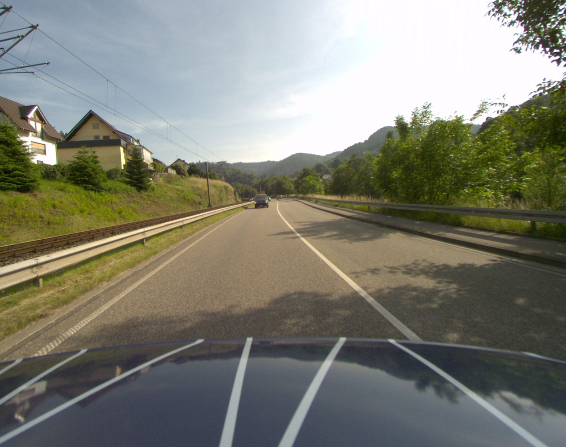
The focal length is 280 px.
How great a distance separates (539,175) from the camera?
2843 cm

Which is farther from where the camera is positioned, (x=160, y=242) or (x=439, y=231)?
(x=439, y=231)

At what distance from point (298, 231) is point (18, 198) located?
1707cm

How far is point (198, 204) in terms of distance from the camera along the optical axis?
40726 millimetres

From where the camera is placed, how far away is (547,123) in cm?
837

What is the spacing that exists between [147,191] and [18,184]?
18.0 metres

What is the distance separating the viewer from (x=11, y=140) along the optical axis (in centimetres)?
1538

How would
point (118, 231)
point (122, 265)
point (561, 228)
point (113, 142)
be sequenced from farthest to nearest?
point (113, 142)
point (118, 231)
point (561, 228)
point (122, 265)

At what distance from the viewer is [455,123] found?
42.6 ft

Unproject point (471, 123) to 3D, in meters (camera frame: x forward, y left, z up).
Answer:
(14.81, -9.38, 5.13)

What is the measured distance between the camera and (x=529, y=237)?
28.2 ft

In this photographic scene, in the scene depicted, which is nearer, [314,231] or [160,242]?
[160,242]

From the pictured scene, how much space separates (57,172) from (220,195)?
33.4 meters

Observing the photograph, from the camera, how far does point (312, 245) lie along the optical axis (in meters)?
9.58

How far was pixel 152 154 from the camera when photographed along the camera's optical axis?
195ft

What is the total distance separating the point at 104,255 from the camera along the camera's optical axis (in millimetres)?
5746

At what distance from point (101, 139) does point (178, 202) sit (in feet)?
80.6

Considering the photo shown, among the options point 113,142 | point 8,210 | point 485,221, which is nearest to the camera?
point 485,221

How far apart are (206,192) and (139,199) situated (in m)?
19.0

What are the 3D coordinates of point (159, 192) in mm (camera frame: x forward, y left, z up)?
(35428, 16945, 4159)

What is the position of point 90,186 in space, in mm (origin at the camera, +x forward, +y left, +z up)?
(22307, 17103, 3227)

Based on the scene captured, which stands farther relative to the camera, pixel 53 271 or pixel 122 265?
pixel 122 265

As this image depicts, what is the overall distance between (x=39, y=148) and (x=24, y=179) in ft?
78.9
